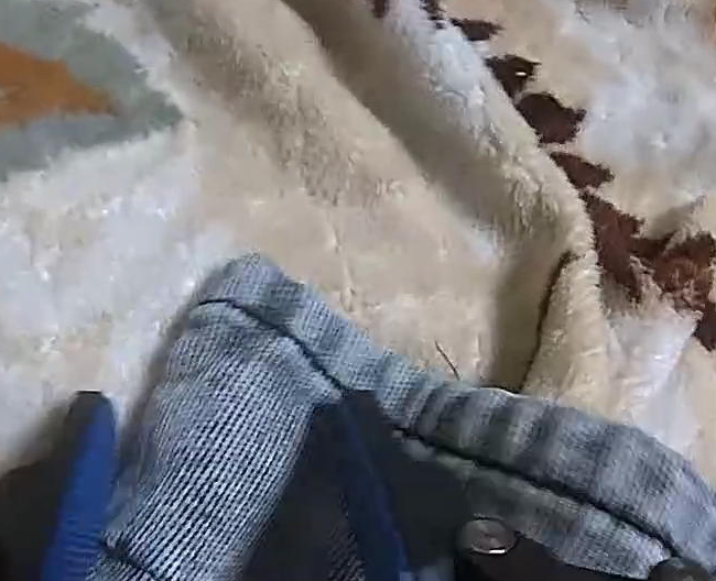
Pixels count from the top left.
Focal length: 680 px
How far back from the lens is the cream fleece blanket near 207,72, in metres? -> Approximately 0.155 metres.
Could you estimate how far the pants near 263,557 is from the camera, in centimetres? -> Approximately 11.1 centimetres.
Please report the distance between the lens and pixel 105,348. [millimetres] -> Approximately 125 millimetres.
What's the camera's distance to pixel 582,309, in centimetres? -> Approximately 14.6 centimetres.
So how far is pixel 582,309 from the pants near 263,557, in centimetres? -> Approximately 8.5 centimetres.
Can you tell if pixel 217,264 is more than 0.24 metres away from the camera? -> No.
